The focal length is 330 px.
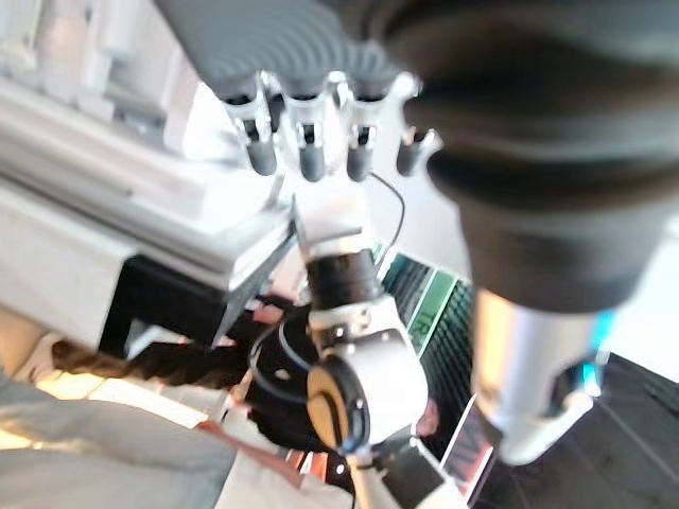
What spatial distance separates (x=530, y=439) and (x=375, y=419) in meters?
0.120

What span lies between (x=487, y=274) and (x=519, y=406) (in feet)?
0.217

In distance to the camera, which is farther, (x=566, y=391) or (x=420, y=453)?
(x=420, y=453)

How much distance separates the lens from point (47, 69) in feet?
0.746

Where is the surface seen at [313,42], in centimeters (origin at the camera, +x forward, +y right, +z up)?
(7.2, -0.7, 4.9)

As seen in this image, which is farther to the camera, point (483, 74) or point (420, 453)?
point (420, 453)

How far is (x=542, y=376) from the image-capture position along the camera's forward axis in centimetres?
10.3

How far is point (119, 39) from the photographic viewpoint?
22.7cm

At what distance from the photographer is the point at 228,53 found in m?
0.076

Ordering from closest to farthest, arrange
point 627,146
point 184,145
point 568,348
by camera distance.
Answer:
point 627,146, point 568,348, point 184,145

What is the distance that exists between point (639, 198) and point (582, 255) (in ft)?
0.047

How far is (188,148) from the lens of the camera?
23.1 centimetres

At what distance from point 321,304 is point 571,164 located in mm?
224

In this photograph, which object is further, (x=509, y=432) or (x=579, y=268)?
(x=509, y=432)

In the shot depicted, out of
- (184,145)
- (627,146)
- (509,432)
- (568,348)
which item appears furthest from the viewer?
(184,145)

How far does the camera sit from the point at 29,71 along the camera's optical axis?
22.7cm

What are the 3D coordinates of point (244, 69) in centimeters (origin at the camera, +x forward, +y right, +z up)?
(8.2, -2.5, 4.9)

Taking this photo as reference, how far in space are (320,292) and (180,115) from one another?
0.521 ft

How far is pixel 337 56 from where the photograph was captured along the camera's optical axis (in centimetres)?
7.6

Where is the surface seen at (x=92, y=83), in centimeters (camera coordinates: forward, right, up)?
(23.1, -17.5, 13.0)

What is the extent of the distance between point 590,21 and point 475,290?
65 mm

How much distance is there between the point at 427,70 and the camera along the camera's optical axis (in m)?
0.062

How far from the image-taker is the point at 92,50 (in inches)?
8.80
